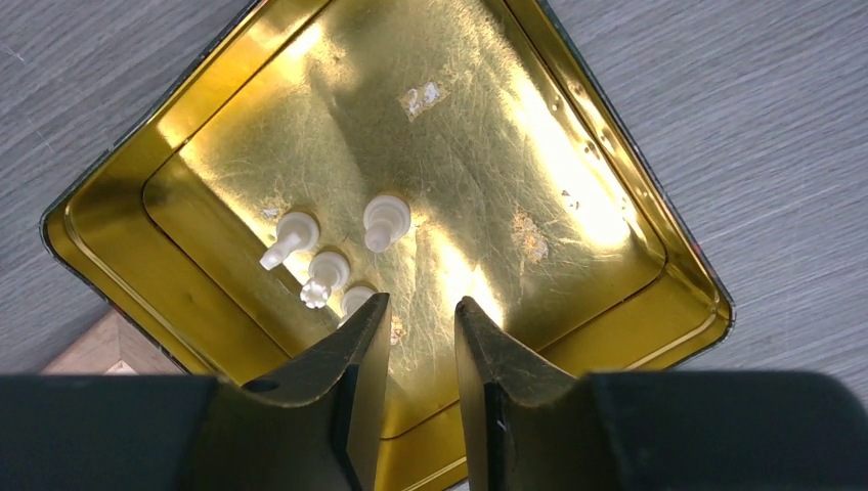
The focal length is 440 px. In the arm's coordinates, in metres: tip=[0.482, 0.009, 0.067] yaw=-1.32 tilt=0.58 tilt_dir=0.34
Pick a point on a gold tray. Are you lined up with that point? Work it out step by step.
Gold tray: at (426, 101)
Where the gripper would land: (427, 260)
Error right in the picture ≈ 0.000 m
Error up in the picture ≈ 0.066 m
Picture right, in the arm's axes = (cos(yaw), sin(yaw)) = (cos(-1.32), sin(-1.32)) = (0.248, -0.969)
Picture up, in the arm's axes = (-sin(yaw), cos(yaw)) = (0.969, 0.248)
Move = error right × picture right + error up × picture up = 0.000 × (0.248, -0.969) + 0.066 × (0.969, 0.248) = (0.064, 0.016) m
Target = tip + move = (0.482, 0.009) + (0.064, 0.016) = (0.546, 0.025) m
Length of the move = √(0.064² + 0.016²) = 0.066 m
Lined up (within 0.02 m)? 0.066 ≥ 0.02, so no
